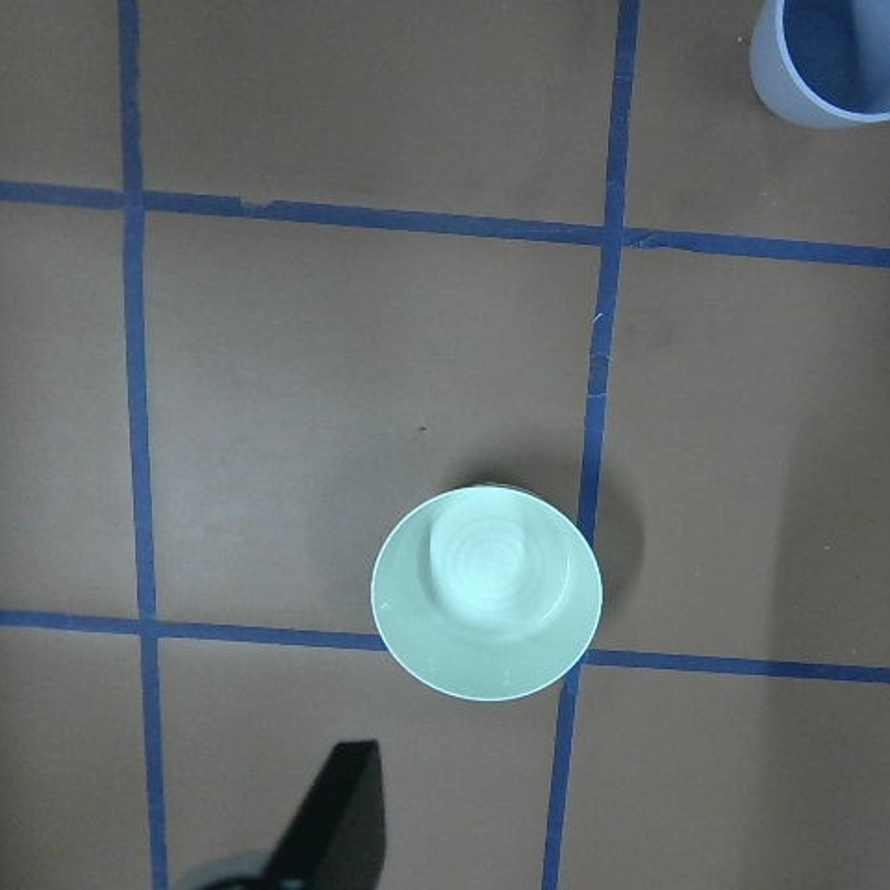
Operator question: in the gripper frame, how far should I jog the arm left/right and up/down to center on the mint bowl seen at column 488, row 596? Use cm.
To line the gripper up with the mint bowl seen at column 488, row 596 in its own frame, it should move 6.2 centimetres left and 6.5 centimetres down.
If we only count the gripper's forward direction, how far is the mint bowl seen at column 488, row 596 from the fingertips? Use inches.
About 12.8 inches.
